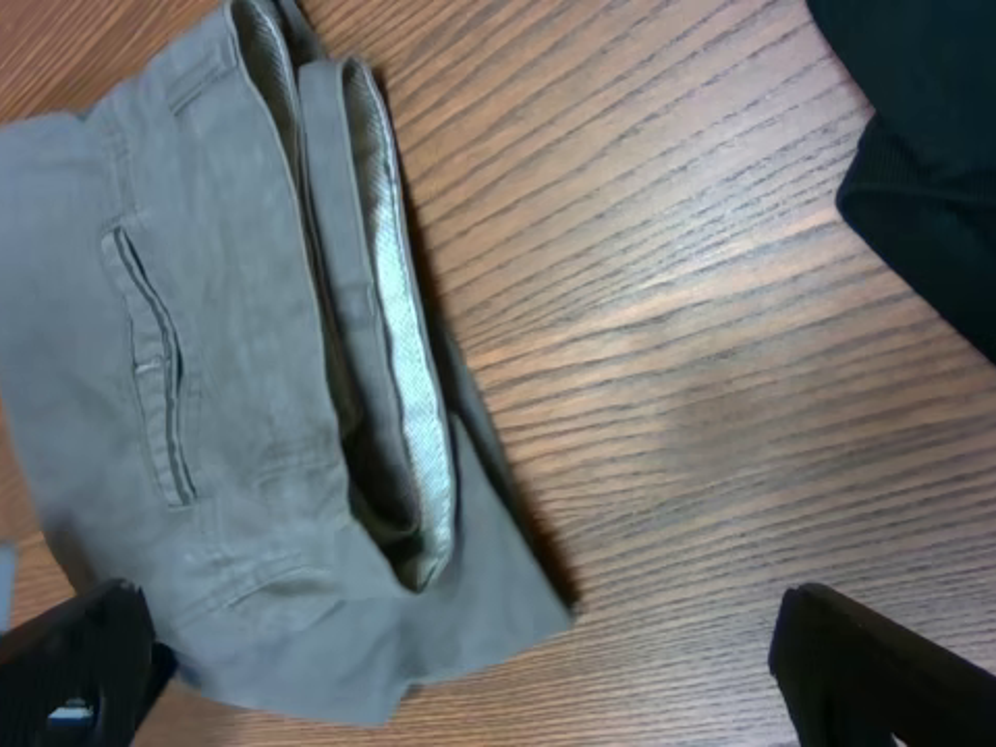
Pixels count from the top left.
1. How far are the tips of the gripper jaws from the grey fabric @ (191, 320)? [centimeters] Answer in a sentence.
Measured from the fingertips, the grey fabric @ (191, 320) is 23.4 cm away.
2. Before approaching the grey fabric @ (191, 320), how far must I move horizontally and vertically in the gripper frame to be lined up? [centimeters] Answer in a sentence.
The alignment correction needed for the grey fabric @ (191, 320) in gripper coordinates is 11.7 cm left and 3.0 cm down.
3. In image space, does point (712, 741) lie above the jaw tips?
No.
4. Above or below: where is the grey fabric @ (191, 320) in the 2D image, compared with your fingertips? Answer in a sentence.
The grey fabric @ (191, 320) appears above the fingertips in the 2D image.
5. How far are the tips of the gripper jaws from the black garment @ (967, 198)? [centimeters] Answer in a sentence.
Measured from the fingertips, the black garment @ (967, 198) is 17.7 cm away.
